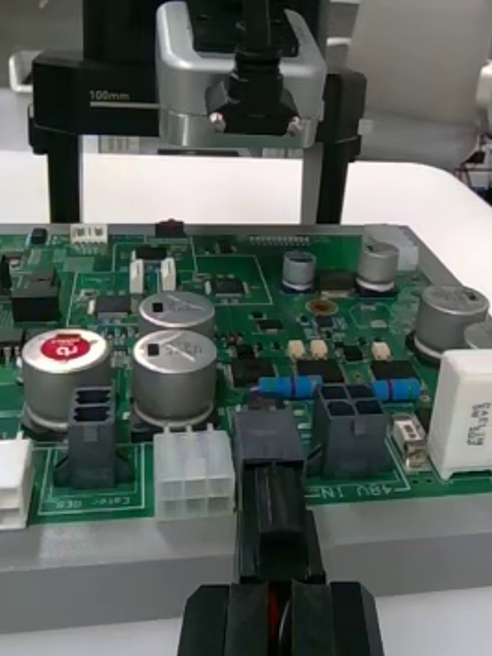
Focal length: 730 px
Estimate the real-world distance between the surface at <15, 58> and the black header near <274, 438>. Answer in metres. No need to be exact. ~2.65 metres
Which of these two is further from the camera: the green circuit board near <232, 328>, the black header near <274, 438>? The green circuit board.
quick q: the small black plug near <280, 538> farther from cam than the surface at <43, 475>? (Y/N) N
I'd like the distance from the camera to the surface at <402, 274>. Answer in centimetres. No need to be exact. I'd say 23 centimetres.
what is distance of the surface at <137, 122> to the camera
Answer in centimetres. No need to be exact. Approximately 24 centimetres.
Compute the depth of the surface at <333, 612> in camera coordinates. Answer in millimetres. I'd say 99 millimetres.
